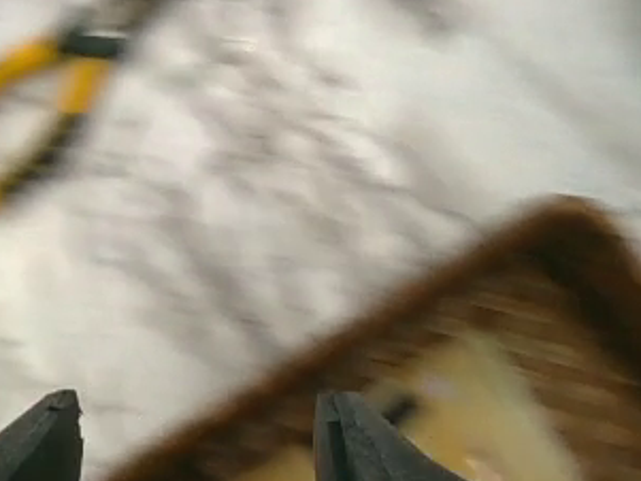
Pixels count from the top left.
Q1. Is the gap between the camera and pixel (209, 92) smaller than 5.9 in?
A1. nope

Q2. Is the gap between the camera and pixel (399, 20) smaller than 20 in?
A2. yep

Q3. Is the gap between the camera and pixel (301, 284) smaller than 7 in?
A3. nope

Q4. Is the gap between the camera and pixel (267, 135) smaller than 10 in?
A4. nope

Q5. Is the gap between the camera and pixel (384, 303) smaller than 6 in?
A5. nope

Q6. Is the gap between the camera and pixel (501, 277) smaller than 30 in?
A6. yep

